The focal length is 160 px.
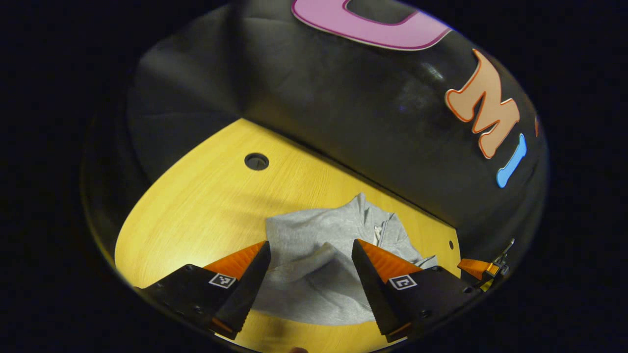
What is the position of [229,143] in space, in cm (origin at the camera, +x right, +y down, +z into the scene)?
(-18.5, -8.8, 30.1)

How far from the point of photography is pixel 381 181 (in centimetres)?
37.4

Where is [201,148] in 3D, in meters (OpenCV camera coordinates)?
(-0.234, -0.072, 0.260)

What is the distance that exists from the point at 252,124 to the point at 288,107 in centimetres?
15.1

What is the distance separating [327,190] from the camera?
333mm

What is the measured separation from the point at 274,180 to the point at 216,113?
0.245 metres

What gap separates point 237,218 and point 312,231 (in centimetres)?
11.8

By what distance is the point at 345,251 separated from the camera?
0.772 ft

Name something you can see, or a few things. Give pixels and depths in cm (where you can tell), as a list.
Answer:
- yellow worktop [196, 211]: 18.8 cm
- grey garment [319, 264]
- booth wall [343, 122]: 26.8 cm

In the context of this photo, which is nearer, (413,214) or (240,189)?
(240,189)

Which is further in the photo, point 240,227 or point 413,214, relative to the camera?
point 413,214

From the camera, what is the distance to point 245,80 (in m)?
0.218

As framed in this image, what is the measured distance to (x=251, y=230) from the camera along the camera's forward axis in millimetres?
213

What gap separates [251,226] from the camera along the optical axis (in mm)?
217

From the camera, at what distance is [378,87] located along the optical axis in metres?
0.197

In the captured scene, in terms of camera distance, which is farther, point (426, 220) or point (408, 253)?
point (426, 220)

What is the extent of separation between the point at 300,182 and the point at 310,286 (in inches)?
8.62

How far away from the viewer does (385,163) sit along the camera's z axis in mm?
326
